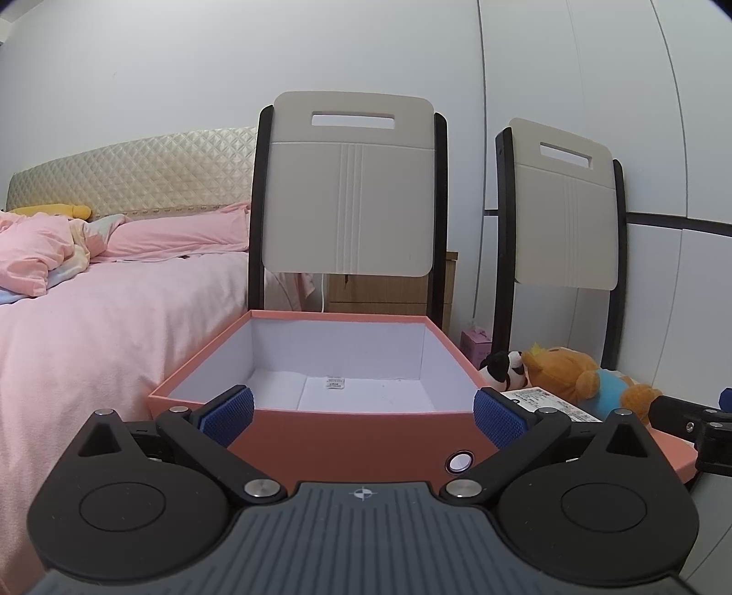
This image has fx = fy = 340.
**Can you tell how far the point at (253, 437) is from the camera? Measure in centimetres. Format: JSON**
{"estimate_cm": 24.6}

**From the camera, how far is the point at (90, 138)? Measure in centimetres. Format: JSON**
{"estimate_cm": 116.4}

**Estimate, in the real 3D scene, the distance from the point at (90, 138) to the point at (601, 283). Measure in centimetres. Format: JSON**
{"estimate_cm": 213.3}

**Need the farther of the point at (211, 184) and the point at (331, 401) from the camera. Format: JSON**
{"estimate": "point at (211, 184)"}

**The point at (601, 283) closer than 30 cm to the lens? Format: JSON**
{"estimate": false}

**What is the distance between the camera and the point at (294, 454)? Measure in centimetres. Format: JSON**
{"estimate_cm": 25.0}

